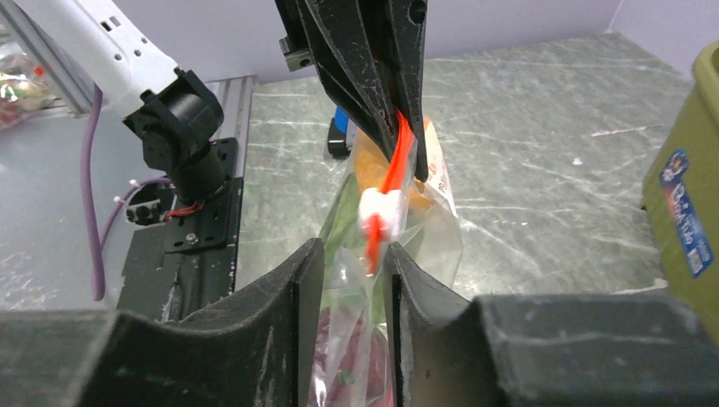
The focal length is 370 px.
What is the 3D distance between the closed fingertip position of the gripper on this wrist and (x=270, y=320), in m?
0.08

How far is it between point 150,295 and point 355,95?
0.33 m

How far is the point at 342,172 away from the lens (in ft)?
1.61

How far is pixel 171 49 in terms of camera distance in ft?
2.05

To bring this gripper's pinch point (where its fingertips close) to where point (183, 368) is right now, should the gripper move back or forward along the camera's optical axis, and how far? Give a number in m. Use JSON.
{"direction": "back", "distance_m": 0.109}

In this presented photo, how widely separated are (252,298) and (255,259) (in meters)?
0.34

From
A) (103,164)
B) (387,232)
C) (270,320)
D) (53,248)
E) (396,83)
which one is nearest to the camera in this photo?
(270,320)

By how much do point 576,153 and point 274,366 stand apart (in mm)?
519

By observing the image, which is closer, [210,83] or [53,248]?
[53,248]

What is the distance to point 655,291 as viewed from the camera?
1.135ft

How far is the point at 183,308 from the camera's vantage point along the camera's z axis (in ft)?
1.21

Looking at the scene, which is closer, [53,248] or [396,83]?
[396,83]

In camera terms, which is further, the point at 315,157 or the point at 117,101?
the point at 315,157

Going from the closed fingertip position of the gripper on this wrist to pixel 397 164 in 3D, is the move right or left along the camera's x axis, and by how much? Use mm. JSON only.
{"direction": "right", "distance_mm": 19}

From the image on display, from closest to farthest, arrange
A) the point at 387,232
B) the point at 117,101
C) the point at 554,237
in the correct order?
1. the point at 387,232
2. the point at 117,101
3. the point at 554,237

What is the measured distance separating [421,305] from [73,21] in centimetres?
39.3

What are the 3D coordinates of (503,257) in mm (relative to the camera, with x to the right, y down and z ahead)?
(143, 58, 383)

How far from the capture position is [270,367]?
0.213ft

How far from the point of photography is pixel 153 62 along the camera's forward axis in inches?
13.94

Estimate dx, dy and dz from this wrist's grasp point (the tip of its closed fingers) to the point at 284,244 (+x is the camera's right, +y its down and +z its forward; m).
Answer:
(-0.087, 0.030, 0.267)

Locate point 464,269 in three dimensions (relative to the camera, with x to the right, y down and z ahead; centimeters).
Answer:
(10.1, 6.9, 37.7)

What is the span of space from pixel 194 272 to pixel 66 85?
456mm

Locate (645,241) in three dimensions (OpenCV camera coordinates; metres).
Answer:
(0.294, 0.042, 0.383)

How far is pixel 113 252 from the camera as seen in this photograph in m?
0.42

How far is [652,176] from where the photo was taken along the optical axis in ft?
1.22

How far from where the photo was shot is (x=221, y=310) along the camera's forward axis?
0.255 feet

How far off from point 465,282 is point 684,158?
21.8 cm
